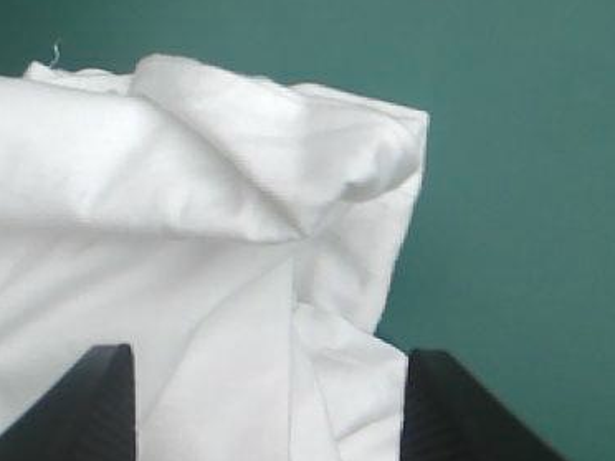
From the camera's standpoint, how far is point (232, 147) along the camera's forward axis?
0.556ft

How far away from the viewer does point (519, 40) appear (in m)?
0.238

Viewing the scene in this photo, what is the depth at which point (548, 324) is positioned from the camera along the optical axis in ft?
0.811

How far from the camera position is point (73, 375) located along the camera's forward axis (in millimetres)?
105

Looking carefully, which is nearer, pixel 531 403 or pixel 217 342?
pixel 217 342

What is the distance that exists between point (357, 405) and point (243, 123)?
102mm

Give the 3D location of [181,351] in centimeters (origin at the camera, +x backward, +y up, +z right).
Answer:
(-20.1, -3.0, -3.1)

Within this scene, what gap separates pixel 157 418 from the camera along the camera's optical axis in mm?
199

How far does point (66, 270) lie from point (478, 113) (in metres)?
0.124

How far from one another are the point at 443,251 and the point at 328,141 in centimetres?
8.9

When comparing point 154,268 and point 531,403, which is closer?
point 154,268

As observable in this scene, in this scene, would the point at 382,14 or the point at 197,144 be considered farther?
the point at 382,14

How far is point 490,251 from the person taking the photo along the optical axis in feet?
0.803

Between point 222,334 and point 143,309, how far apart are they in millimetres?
21

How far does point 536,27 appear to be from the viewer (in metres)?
0.238

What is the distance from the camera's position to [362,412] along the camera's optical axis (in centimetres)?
23.8

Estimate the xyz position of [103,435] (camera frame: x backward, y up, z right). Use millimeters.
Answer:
(-101, -25, -25)

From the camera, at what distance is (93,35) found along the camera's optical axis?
0.776 feet

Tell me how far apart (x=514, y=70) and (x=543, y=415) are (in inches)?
4.01

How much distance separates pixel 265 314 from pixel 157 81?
0.213 feet

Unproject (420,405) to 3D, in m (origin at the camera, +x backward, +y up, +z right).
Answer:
(-0.111, -0.023, 0.015)
